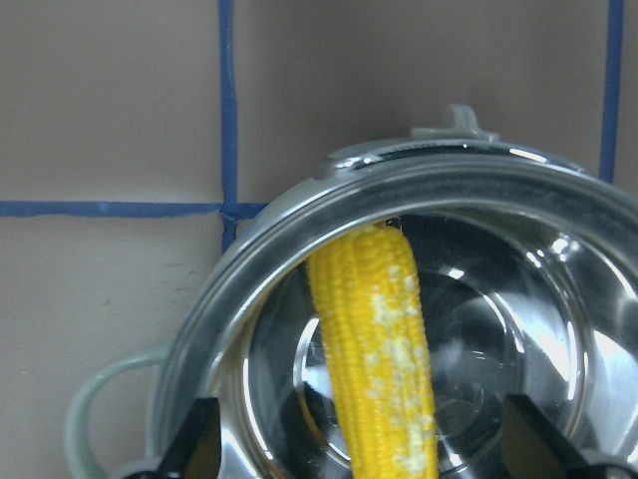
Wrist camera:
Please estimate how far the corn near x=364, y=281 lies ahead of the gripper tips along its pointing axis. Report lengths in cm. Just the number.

4.7

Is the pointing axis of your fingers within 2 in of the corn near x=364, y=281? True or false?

True

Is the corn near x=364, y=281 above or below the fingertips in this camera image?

Above

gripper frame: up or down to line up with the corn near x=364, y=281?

up

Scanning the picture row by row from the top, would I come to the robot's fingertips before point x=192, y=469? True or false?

True

